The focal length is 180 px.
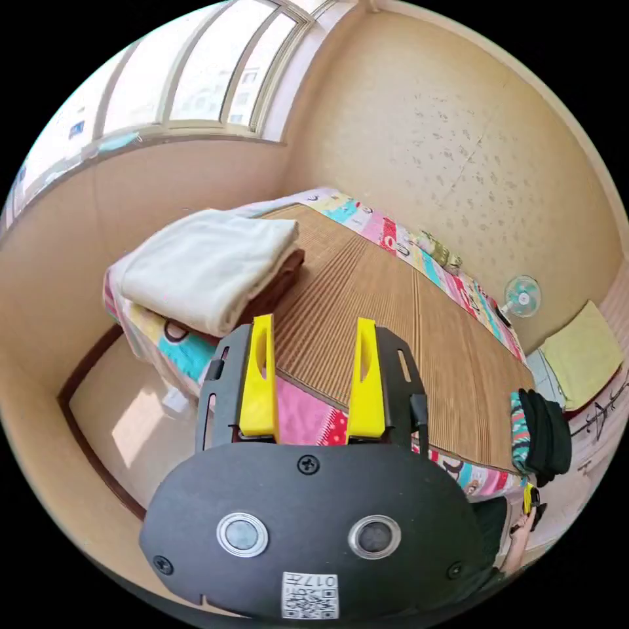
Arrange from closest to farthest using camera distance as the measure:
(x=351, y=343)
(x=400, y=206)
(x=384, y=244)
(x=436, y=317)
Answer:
(x=351, y=343) < (x=436, y=317) < (x=384, y=244) < (x=400, y=206)

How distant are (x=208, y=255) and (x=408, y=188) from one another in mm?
1506

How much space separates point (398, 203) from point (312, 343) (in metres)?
1.47

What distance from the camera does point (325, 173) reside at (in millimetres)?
1279

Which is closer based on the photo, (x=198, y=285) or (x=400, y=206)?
(x=198, y=285)

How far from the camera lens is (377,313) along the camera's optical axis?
50.6cm

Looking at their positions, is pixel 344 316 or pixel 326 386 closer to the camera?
pixel 326 386

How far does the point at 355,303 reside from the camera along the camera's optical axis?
0.50 meters

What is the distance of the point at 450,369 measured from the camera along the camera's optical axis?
1.562 ft

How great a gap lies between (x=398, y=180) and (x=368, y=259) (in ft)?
3.37

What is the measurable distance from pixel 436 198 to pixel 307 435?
1.67m

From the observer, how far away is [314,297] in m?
0.46

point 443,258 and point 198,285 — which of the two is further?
point 443,258

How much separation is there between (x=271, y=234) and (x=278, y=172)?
53.98 inches

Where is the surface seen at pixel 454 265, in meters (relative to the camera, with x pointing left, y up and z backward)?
(-1.060, 0.421, -1.145)

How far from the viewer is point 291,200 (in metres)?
0.84

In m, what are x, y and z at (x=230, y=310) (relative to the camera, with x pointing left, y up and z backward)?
(0.139, 0.016, -0.280)

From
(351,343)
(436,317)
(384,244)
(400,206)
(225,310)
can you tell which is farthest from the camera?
(400,206)

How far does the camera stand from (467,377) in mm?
481

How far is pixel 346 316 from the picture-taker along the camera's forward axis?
45.3 centimetres

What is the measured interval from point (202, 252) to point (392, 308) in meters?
0.54

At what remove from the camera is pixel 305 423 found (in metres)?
0.27

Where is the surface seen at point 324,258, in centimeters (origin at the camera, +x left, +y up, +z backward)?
(-2.6, 20.4, -58.5)
